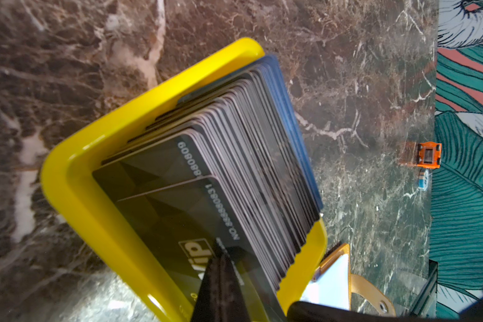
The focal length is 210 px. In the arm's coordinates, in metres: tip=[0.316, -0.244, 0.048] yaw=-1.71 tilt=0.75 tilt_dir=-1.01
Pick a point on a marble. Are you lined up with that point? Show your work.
Marble: pixel (46, 44)
Where the gripper would land if lowered straight down: (204, 260)
Error right in the image: about -0.060 m
Error up in the image: about 0.090 m
Image right, in the arm's axes = (cos(yaw), sin(yaw)) = (cos(-1.71), sin(-1.71)) = (-0.139, -0.990)
Image up, in the arm's axes = (-sin(yaw), cos(yaw)) = (0.990, -0.139)
Move = error right * image right + error up * image up = -0.060 * (-0.139, -0.990) + 0.090 * (0.990, -0.139) = (0.097, 0.047) m
Goal = tip + move = (0.316, -0.244) + (0.097, 0.047) = (0.413, -0.197) m
Length of the move = sqrt(0.097^2 + 0.047^2) = 0.108 m
Lined up (within 0.02 m)? 0.108 >= 0.02, so no
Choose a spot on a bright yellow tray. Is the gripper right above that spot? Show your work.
Bright yellow tray: pixel (227, 60)
Where the gripper would land if lowered straight down: (204, 260)
Error right in the image: about -0.001 m
Error up in the image: about 0.084 m
Image right, in the arm's axes = (cos(yaw), sin(yaw)) = (cos(-1.71), sin(-1.71)) = (-0.139, -0.990)
Image up, in the arm's axes = (-sin(yaw), cos(yaw)) = (0.990, -0.139)
Move = error right * image right + error up * image up = -0.001 * (-0.139, -0.990) + 0.084 * (0.990, -0.139) = (0.083, -0.011) m
Goal = tip + move = (0.316, -0.244) + (0.083, -0.011) = (0.399, -0.255) m
Length of the move = sqrt(0.083^2 + (-0.011)^2) = 0.084 m
Lined up (within 0.02 m)? 0.084 >= 0.02, so no
